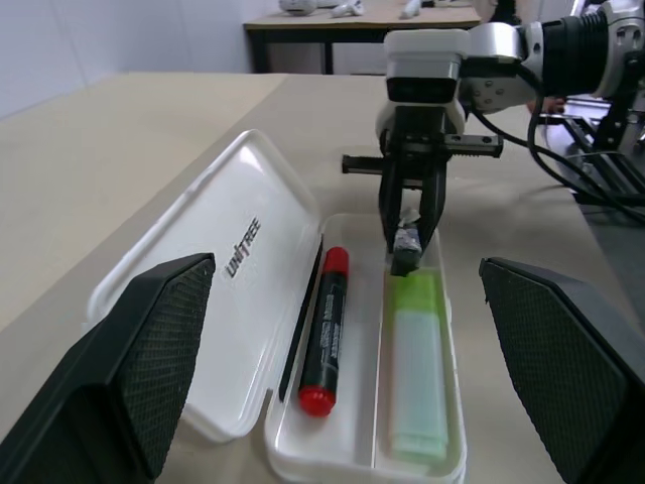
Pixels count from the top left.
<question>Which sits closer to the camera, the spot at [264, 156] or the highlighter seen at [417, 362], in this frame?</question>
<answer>the highlighter seen at [417, 362]</answer>
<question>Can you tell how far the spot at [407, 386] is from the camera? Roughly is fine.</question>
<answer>Around 185 mm.</answer>
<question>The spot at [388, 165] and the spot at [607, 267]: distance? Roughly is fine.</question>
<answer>Around 162 mm, point to point.</answer>
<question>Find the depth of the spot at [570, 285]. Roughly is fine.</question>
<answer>About 74 mm.</answer>
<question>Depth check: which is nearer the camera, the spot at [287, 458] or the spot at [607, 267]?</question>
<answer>It looks like the spot at [287, 458] is nearer.</answer>
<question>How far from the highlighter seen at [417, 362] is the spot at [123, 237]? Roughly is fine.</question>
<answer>It's about 248 mm.</answer>
